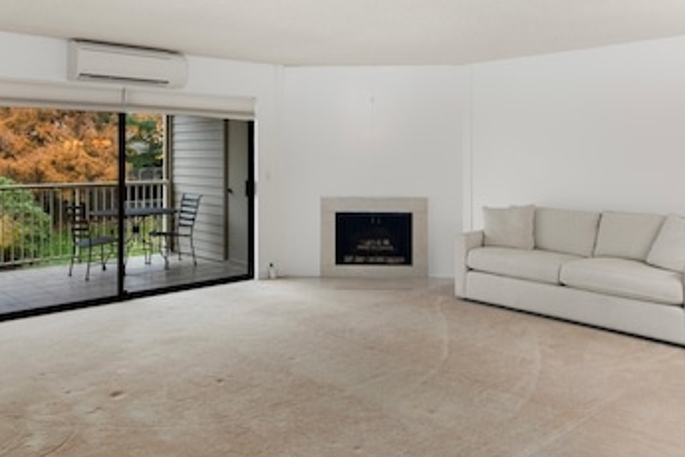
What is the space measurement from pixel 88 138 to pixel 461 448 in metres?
6.75

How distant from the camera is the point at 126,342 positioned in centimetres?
500

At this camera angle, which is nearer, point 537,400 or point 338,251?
point 537,400

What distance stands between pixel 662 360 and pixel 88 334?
14.2ft

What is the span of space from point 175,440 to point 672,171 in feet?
16.4

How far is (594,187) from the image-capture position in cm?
661

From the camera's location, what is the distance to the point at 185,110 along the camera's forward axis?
695cm

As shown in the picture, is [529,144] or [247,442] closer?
[247,442]

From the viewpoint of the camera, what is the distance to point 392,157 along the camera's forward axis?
7768 millimetres

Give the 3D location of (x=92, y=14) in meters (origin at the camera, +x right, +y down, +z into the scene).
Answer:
(-1.86, -1.58, 4.96)

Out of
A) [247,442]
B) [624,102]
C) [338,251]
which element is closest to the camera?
[247,442]

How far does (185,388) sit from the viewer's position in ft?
13.0

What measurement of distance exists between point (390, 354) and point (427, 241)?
3.19 metres

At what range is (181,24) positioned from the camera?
5.37 metres

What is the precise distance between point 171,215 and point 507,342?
18.6ft

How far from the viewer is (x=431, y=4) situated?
15.4ft

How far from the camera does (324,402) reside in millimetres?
3744

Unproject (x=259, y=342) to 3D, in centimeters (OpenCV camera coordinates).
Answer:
(-64, 88, 499)

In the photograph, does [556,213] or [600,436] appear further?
[556,213]

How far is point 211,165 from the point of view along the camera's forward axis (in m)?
8.82

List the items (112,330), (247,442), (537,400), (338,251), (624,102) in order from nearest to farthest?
(247,442), (537,400), (112,330), (624,102), (338,251)

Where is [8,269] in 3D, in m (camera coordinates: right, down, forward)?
(-3.98, 0.49, 7.85)

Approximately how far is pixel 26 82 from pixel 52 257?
10.2 feet
